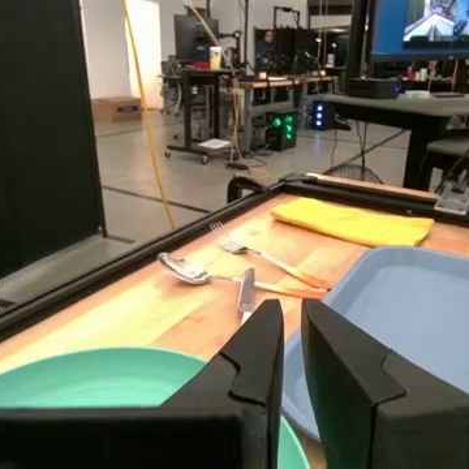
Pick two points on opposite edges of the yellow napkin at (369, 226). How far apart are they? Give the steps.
Actual size ≈ 23.5 cm
Endpoints: (273, 211), (424, 236)
Size in the image = √((424 - 273)² + (236 - 211)²) = 153 px
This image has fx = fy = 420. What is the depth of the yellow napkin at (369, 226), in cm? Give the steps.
Distance = focal length × actual size / size in the image = 420 × 23.5 / 153 = 64.5 cm
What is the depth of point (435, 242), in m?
0.622
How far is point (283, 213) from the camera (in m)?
0.694
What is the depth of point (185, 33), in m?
4.420
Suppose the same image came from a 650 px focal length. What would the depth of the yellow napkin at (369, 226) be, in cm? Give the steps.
Distance = focal length × actual size / size in the image = 650 × 23.5 / 153 = 99.8 cm
